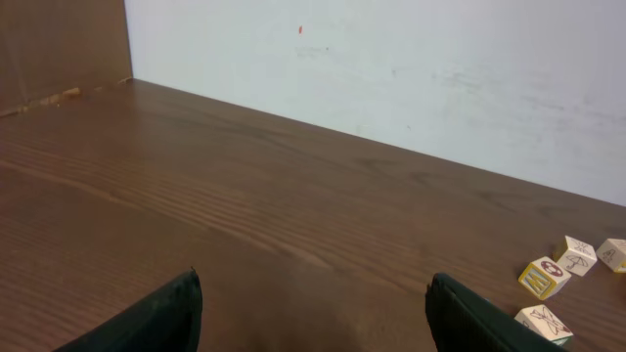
Relative to the gripper, is the block near (544, 278) on the left? Answer: No
How far is the block near (544, 278) in front of your fingers, counting only the direction they point, in cm? A rough figure will do. Answer: 18 cm
